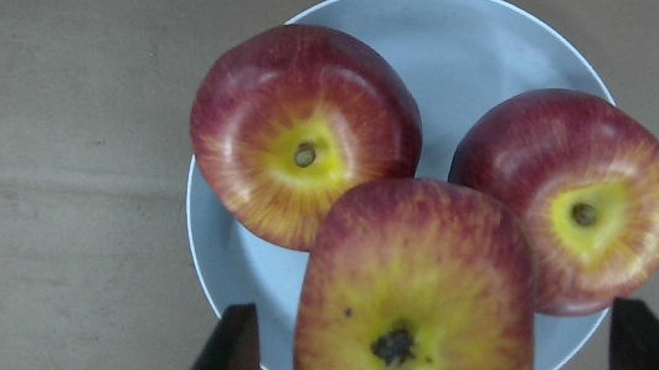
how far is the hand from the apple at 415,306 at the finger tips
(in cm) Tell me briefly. 3.7 cm, roughly.
